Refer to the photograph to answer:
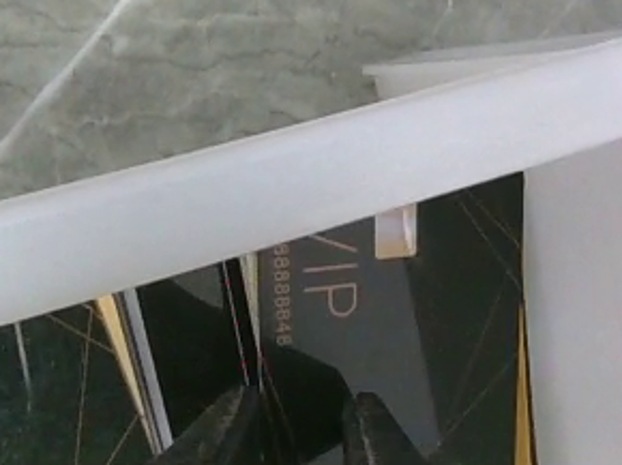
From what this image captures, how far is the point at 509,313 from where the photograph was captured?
0.531 ft

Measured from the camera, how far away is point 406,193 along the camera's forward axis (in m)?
0.087

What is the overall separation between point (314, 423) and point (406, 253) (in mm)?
35

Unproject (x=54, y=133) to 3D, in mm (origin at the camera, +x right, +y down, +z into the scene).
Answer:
(-45, -17, 151)

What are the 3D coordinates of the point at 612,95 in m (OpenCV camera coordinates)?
(0.033, -0.015, 0.092)

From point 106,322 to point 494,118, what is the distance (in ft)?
0.283

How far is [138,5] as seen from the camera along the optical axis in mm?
152

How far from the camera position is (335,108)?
165 mm

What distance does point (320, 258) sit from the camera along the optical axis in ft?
0.481

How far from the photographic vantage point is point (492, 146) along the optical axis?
8.9cm

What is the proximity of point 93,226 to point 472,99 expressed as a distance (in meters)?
0.040

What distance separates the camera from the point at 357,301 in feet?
0.493

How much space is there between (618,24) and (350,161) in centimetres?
11.9

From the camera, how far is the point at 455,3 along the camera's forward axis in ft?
0.553

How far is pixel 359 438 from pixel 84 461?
6.3cm

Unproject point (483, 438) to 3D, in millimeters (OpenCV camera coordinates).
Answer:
(35, 41, 165)

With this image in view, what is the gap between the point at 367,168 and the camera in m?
0.085

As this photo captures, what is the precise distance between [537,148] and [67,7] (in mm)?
92
